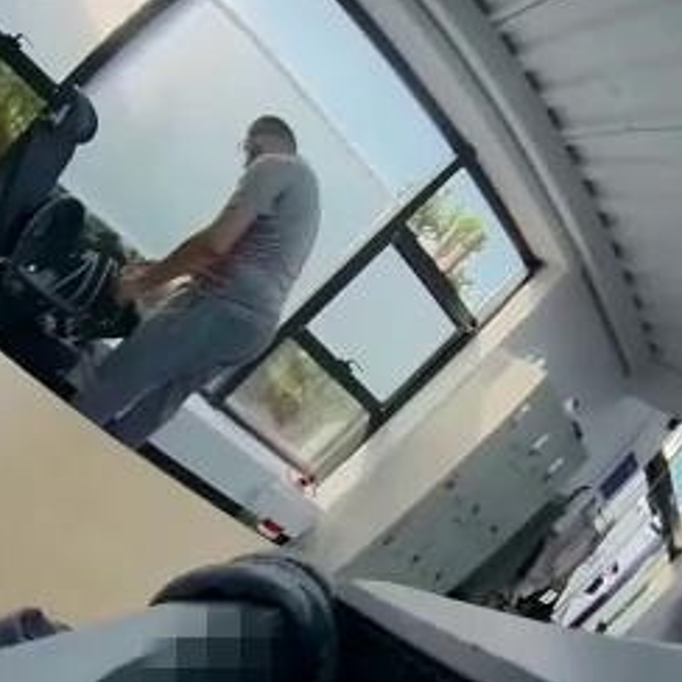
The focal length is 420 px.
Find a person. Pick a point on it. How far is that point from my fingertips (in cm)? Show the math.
Where the fingertips would meet: pixel (338, 573), depth ≈ 11.0 cm
Person: pixel (236, 275), depth ≈ 125.1 cm
Forward = object depth - fingertip depth = 125.1 - 11.0 = 114.1 cm
Right of the fingertips ≈ -23.0 cm
Down from the fingertips ≈ -37.4 cm
Total distance = √(forward² + right² + down²) = √(114.1² + (-23.0)² + (-37.4)²) = 122.3 cm
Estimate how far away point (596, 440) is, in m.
2.974
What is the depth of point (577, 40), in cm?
134.7
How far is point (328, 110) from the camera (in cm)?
202.5
